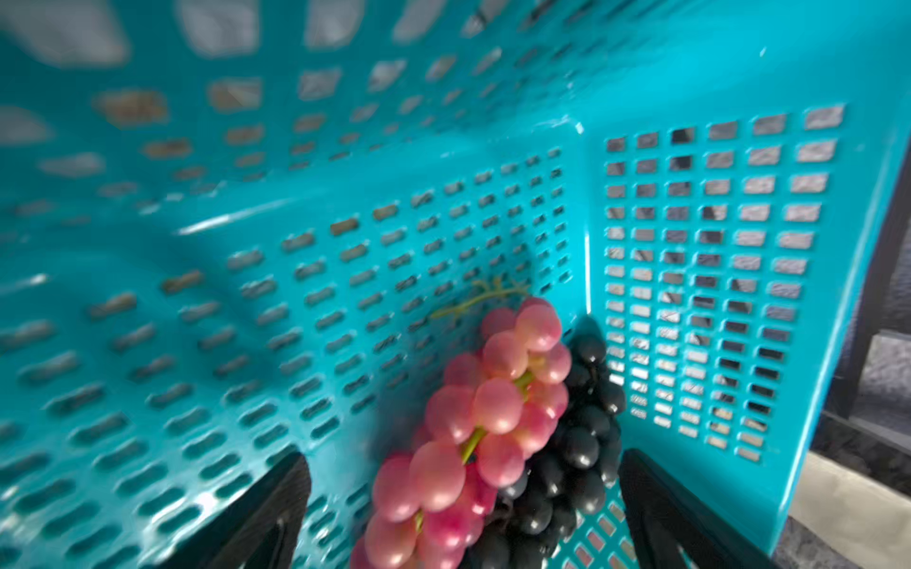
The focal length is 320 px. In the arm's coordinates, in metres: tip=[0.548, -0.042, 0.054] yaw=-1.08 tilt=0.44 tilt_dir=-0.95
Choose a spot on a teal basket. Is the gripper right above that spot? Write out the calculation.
Teal basket: pixel (286, 230)
Going straight down, the gripper lands at: (402, 348)
Error right in the image ≈ -0.036 m
Error up in the image ≈ 0.056 m
Image right, in the arm's axes = (cos(yaw), sin(yaw)) = (cos(-1.08), sin(-1.08)) = (0.471, -0.882)
Image up, in the arm's axes = (-sin(yaw), cos(yaw)) = (0.882, 0.471)
Move = error right * image right + error up * image up = -0.036 * (0.471, -0.882) + 0.056 * (0.882, 0.471) = (0.032, 0.058) m
New position = tip + move = (0.548, -0.042) + (0.032, 0.058) = (0.580, 0.016) m
Length of the move = sqrt(0.032^2 + 0.058^2) = 0.066 m
Lined up (within 0.02 m)? 0.066 >= 0.02, so no
